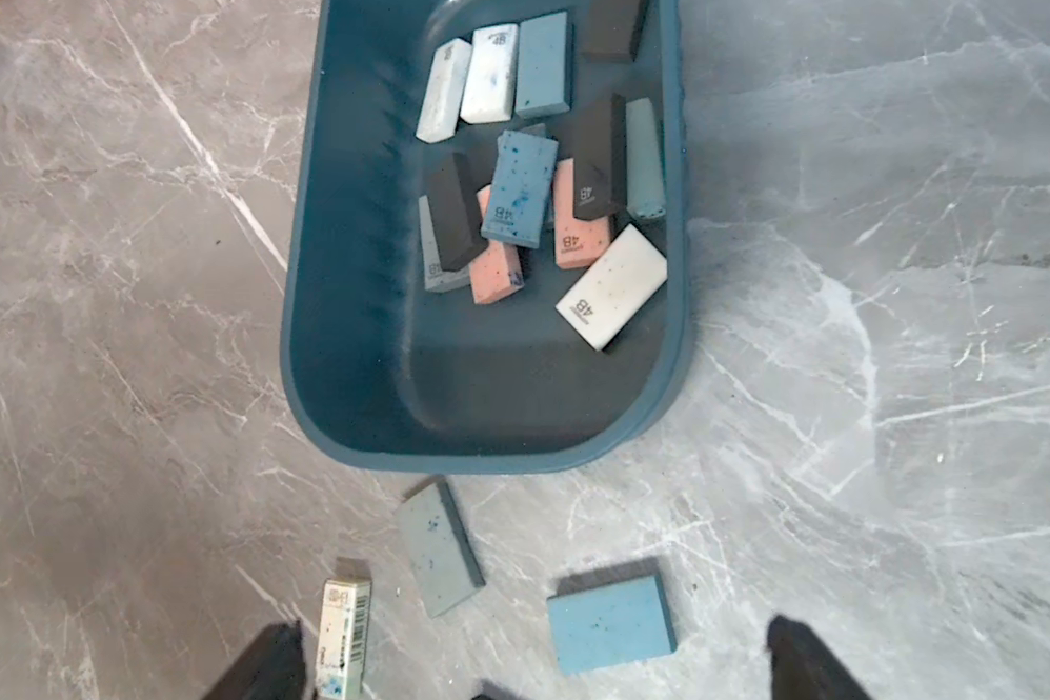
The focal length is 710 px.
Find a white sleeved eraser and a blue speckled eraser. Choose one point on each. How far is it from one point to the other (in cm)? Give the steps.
White sleeved eraser: pixel (631, 267), depth ≈ 28.1 cm
Blue speckled eraser: pixel (609, 623), depth ≈ 25.9 cm
Difference in the image plane ≈ 12.2 cm
Depth difference = 28.1 − 25.9 = 2.2 cm
Straight-line distance = √(difference in the image plane² + depth difference²) = √(12.2² + 2.2²) = 12.4 cm
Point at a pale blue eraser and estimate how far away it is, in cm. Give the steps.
Pixel: (547, 35)
Edge pixels: (541, 16), (541, 116)
Apparent span = 116 − 16 = 100 px
Physical span ≈ 4.7 cm
Distance from the camera = focal length × physical span / apparent span = 710 × 4.7 / 100 = 33.4 cm
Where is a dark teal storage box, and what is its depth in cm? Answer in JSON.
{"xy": [427, 382], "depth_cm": 32.3}
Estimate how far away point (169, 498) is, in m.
0.379
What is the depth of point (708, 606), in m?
0.255
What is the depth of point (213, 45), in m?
0.464
